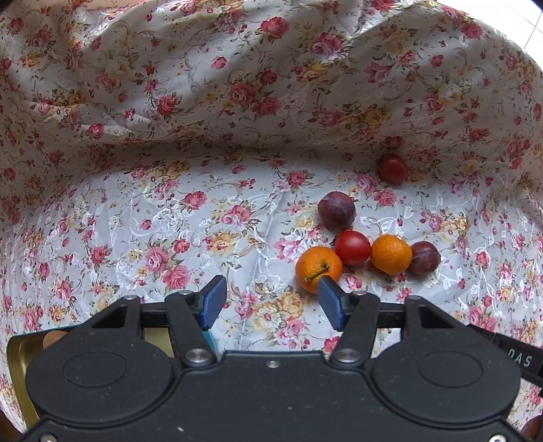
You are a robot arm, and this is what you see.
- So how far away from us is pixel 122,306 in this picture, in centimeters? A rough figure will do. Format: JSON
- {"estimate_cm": 8}
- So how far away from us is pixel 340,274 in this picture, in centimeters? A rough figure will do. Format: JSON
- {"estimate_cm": 23}
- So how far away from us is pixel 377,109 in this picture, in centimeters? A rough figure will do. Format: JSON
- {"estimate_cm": 24}
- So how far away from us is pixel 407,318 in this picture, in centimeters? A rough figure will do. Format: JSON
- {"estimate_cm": 8}
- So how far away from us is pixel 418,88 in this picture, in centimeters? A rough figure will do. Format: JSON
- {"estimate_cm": 20}
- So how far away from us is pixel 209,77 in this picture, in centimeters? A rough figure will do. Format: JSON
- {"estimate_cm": 21}
